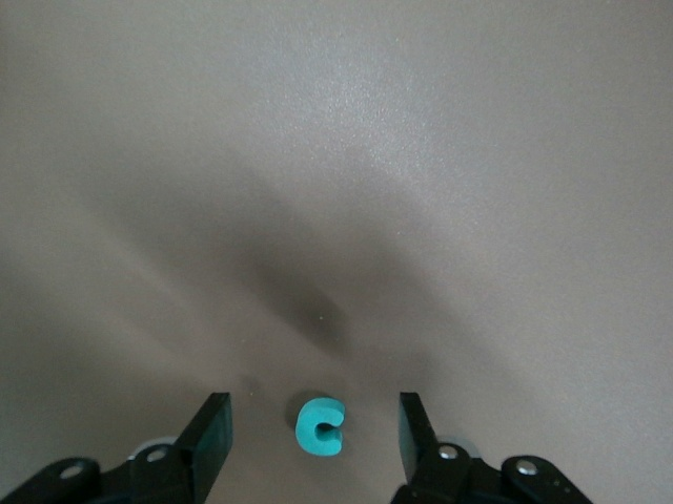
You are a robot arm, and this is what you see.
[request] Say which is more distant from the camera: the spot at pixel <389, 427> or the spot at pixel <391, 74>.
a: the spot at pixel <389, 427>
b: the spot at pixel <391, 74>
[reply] a
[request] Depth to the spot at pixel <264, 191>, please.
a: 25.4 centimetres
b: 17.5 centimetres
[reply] b
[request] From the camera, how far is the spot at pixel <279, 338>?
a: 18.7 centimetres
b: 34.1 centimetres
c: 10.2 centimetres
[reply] a
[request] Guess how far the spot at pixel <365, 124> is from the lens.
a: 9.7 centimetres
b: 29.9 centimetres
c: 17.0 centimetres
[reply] c
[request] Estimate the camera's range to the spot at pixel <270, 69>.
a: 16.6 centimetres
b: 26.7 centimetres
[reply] a
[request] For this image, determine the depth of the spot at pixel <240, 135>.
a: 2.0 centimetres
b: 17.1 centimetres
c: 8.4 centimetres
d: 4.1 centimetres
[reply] b
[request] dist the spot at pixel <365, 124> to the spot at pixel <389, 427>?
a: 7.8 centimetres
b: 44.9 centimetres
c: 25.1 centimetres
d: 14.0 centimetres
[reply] d
